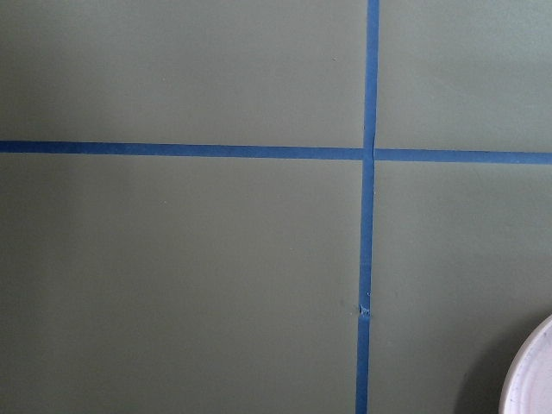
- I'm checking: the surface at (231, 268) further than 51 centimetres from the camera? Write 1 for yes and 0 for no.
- 0
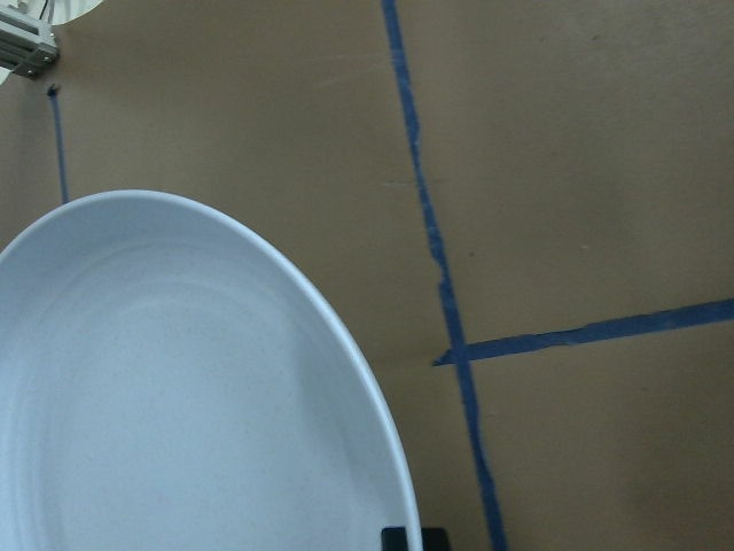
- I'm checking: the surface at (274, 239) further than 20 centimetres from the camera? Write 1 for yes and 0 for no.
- 1
